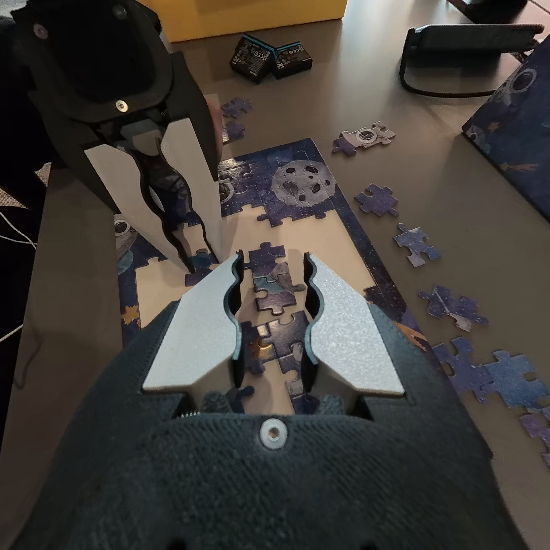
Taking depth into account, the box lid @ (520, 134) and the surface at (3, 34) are 18 in apart.
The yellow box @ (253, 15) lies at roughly 13 in from the camera.
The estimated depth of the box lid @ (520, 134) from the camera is 8 in.
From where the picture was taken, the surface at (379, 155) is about 10 in away.
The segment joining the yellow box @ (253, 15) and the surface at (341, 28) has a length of 5 in.
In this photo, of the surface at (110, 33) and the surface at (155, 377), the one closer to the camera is the surface at (155, 377).
